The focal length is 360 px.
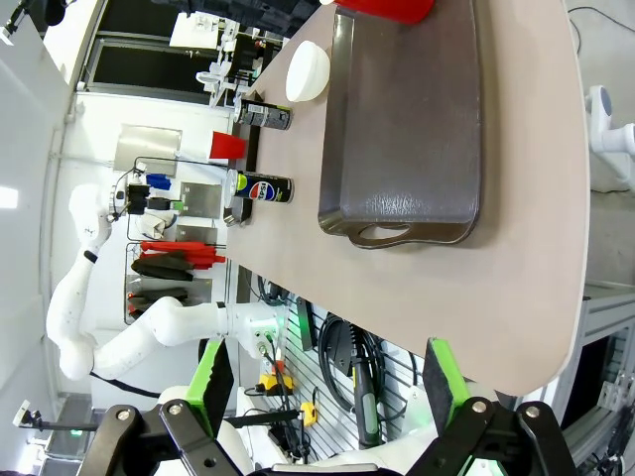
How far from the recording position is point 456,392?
0.10 metres

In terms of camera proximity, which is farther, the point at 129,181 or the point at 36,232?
the point at 36,232

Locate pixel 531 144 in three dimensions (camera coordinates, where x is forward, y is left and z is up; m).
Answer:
(0.240, -0.162, 0.079)

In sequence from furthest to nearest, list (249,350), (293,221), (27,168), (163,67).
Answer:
(163,67) > (27,168) > (249,350) > (293,221)

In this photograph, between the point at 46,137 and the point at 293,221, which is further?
the point at 46,137

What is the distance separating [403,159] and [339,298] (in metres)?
0.22

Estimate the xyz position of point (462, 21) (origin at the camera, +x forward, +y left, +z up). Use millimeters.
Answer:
(293, -141, 225)

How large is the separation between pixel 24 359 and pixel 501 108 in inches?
168.50

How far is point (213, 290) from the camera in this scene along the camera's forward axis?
4713 mm

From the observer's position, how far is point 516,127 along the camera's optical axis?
252mm

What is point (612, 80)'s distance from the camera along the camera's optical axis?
2.334 ft

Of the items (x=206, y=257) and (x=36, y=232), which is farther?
(x=206, y=257)

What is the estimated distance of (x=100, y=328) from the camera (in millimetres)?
3950

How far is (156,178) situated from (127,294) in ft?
5.02

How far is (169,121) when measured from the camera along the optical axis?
4.20m

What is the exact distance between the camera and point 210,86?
332.5 centimetres

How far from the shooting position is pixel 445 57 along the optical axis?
0.32m

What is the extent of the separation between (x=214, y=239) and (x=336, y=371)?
13.835 ft

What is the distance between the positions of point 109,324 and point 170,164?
2224 millimetres

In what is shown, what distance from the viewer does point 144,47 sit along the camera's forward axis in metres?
3.92

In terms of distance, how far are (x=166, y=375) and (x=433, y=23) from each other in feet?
15.25

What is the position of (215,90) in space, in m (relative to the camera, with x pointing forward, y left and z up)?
(3.353, 1.093, 1.591)

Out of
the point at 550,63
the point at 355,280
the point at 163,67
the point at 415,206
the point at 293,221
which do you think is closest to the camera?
the point at 550,63
